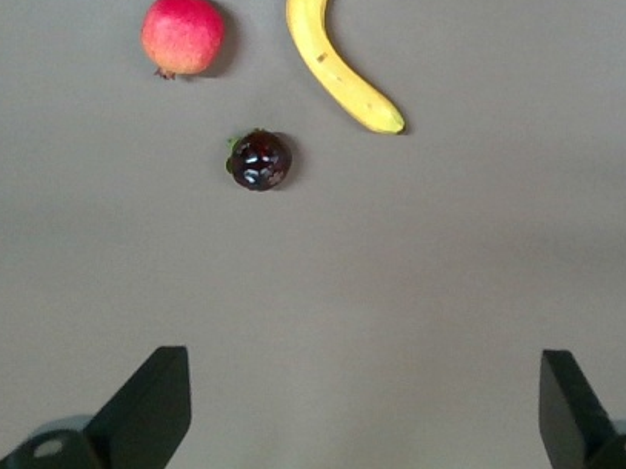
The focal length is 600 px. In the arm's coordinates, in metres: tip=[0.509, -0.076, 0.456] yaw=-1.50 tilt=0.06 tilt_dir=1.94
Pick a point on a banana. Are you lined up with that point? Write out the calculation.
Banana: at (357, 96)
Going straight down, the gripper lands at: (418, 168)
Offset right in the picture ~ -0.056 m
Offset up in the picture ~ 0.076 m
Picture right, in the arm's axes = (cos(yaw), sin(yaw)) = (cos(-1.50), sin(-1.50)) = (0.071, -0.997)
Picture up, in the arm's axes = (-sin(yaw), cos(yaw)) = (0.997, 0.071)
Move = offset right * picture right + offset up * picture up = -0.056 * (0.071, -0.997) + 0.076 * (0.997, 0.071) = (0.072, 0.061) m
Goal = tip + move = (0.509, -0.076) + (0.072, 0.061) = (0.581, -0.015) m
Distance to move = sqrt(0.072**2 + 0.061**2) = 0.094 m
Lined up (within 0.02 m)? 0.094 >= 0.02, so no
